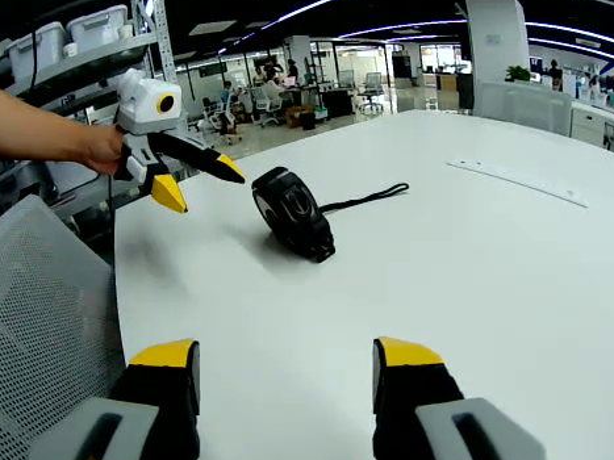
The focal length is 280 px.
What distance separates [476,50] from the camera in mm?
3393

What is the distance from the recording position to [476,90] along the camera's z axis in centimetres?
88.9

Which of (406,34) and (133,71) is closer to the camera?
(133,71)

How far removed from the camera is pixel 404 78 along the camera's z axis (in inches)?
202.08

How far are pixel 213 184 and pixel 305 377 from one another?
0.47 m

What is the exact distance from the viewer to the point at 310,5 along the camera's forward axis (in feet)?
12.85

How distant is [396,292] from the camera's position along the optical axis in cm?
23.6

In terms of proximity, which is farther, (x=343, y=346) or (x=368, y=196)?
(x=368, y=196)

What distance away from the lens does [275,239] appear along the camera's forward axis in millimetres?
340

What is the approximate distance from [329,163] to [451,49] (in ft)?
20.34

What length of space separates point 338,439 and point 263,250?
0.23m

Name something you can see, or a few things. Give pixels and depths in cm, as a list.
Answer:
- tape measure (293, 212): 27.2 cm

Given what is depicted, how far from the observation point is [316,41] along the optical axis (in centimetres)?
502.9

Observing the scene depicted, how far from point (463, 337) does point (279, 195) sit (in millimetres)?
211

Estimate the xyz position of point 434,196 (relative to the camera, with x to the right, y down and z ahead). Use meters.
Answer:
(0.189, -0.047, 0.378)

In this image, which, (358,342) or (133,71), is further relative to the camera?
(133,71)

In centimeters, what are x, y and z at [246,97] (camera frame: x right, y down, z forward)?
(-122.8, -272.4, 517.7)

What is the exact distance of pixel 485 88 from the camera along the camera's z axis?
85.0 cm
